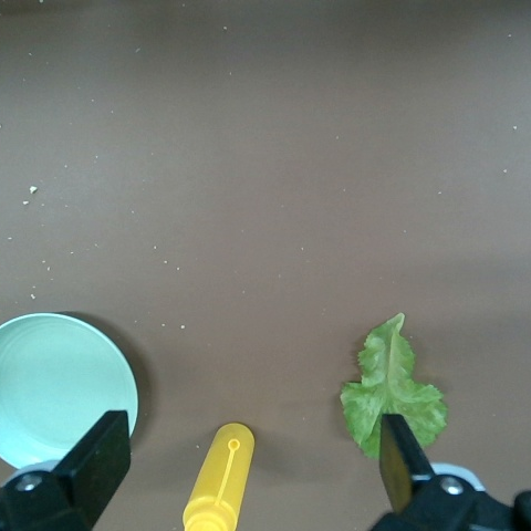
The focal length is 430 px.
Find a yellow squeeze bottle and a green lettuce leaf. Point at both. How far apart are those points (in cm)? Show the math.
Yellow squeeze bottle: at (214, 503), depth ≈ 36.7 cm
Green lettuce leaf: at (386, 389), depth ≈ 48.0 cm
Offset in the image plane ≈ 18.7 cm
Depth offset = 48.0 - 36.7 = 11.3 cm
Total distance = sqrt(offset in the image plane^2 + depth offset^2) = sqrt(18.7^2 + 11.3^2) = 21.8 cm
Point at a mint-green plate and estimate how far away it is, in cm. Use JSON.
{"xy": [47, 375], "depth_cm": 49.8}
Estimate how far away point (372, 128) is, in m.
0.457
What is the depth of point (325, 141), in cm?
46.0
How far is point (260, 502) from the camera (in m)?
0.518
